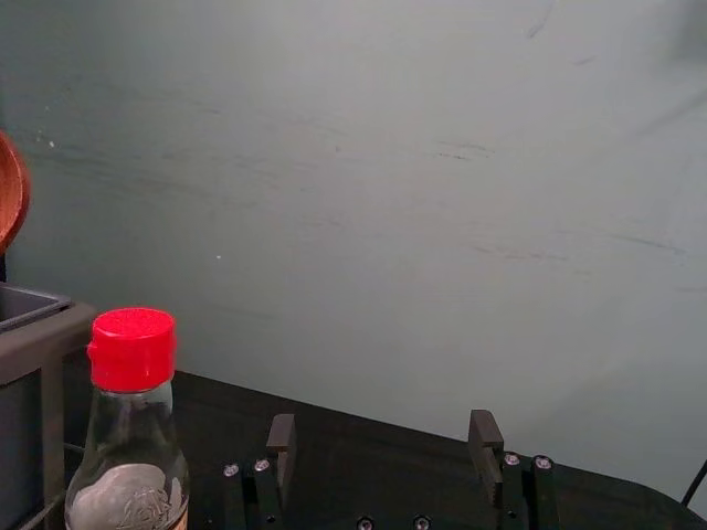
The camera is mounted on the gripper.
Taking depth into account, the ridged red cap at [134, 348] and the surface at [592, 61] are 659 mm apart.
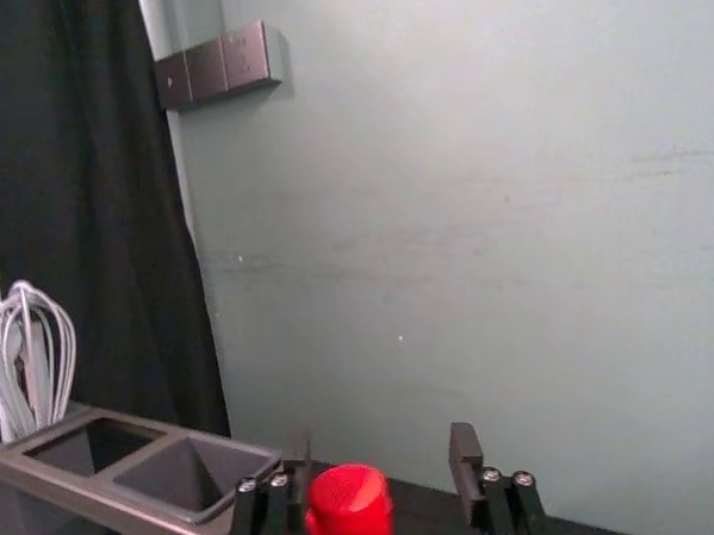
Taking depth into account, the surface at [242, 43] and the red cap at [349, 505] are 743 mm apart.
